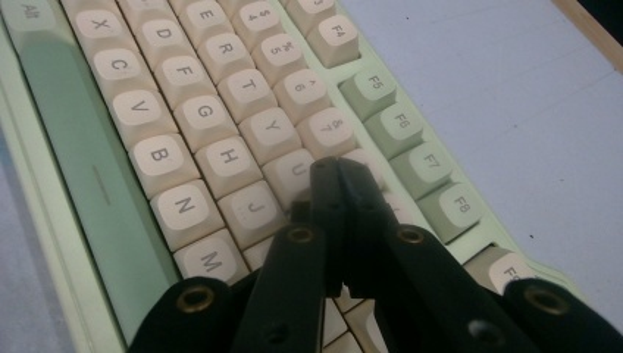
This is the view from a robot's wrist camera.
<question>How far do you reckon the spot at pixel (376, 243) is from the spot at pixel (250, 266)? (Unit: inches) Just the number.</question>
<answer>1.6</answer>
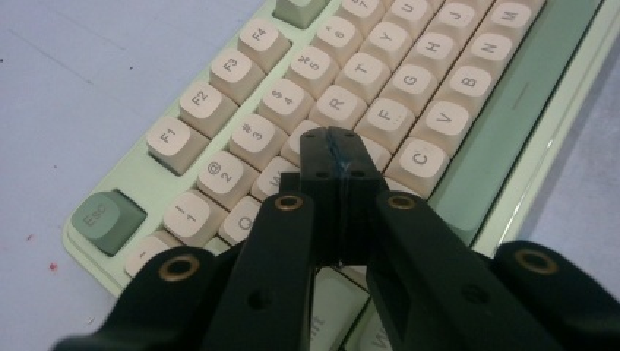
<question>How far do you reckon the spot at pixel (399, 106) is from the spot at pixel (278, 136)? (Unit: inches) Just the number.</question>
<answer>1.8</answer>
